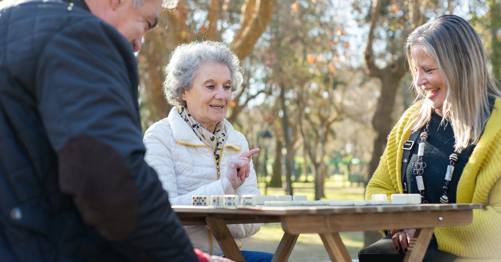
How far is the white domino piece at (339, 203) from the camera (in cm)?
215.2
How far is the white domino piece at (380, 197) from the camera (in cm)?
235.0
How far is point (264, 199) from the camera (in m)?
2.322
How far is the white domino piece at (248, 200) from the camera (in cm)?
223.4
